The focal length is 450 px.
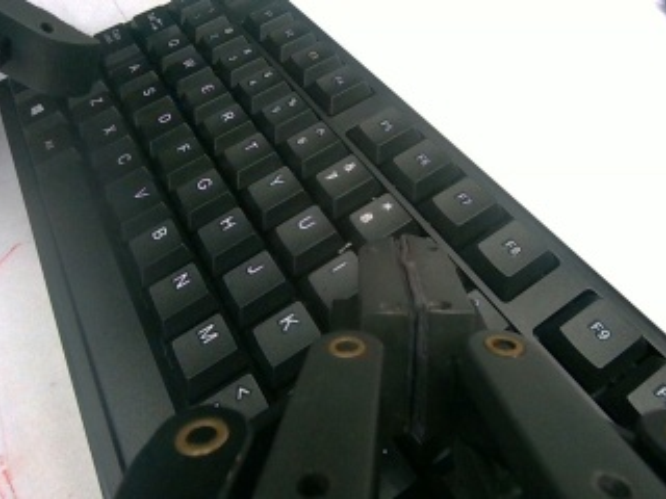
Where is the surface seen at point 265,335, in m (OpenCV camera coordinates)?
(-0.017, 0.021, 0.113)

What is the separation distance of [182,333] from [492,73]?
6.07 inches

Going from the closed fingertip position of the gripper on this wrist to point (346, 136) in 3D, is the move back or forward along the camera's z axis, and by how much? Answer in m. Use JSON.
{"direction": "forward", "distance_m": 0.038}

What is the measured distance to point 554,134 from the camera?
0.162 m

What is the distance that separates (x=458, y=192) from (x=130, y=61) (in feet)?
0.482

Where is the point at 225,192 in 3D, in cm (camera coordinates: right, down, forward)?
(-3.3, -1.8, 14.1)

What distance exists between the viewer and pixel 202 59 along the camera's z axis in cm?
18.7

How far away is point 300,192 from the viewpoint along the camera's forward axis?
0.136 metres

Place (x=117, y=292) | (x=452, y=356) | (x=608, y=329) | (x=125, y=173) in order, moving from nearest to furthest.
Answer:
(x=452, y=356), (x=608, y=329), (x=117, y=292), (x=125, y=173)

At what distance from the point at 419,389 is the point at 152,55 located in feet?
0.577

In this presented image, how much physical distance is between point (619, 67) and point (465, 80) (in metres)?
0.062

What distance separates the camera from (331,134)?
0.146 meters

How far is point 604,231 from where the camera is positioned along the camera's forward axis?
138 mm

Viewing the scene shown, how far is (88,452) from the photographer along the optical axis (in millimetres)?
126

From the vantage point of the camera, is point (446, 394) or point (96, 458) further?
point (96, 458)

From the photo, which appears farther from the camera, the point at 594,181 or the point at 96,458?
the point at 594,181

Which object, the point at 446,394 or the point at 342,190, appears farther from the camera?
the point at 342,190

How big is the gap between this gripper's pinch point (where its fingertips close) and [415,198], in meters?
0.030

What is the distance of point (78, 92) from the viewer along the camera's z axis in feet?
0.428

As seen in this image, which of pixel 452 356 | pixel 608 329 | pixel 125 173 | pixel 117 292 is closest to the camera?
pixel 452 356

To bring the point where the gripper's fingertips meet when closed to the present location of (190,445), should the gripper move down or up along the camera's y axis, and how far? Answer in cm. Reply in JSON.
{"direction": "down", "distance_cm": 1.8}

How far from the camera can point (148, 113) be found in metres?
0.167

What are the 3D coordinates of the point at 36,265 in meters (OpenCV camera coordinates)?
(-0.103, 0.005, 0.163)

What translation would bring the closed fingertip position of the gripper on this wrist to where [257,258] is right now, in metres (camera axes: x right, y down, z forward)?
(-0.036, -0.004, 0.014)

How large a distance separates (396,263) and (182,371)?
6.1 centimetres

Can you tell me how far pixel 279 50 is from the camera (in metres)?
0.174

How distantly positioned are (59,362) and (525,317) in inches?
5.34
